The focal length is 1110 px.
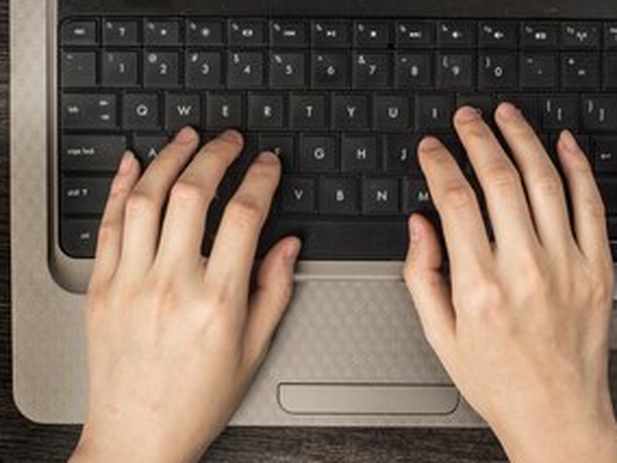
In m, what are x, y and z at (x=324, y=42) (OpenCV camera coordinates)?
(0.01, -0.12, 0.70)

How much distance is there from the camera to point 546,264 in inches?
26.8

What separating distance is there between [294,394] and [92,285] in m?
0.15

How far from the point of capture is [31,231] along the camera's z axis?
73cm

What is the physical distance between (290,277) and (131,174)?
118mm

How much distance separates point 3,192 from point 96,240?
3.3 inches

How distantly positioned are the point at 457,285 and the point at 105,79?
26 centimetres

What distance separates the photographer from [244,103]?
2.32 ft

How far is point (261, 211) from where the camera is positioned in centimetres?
69

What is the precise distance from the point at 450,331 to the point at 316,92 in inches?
6.8

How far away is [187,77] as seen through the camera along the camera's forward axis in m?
0.71

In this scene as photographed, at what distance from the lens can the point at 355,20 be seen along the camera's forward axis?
27.5 inches

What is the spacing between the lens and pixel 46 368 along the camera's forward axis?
0.75 metres

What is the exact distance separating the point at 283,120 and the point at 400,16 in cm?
10

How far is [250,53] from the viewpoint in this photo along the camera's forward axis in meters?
0.70

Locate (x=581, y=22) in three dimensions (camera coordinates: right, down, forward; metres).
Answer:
(0.17, -0.13, 0.69)

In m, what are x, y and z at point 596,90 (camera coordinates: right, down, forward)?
(0.18, -0.09, 0.69)

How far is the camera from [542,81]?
2.27 feet
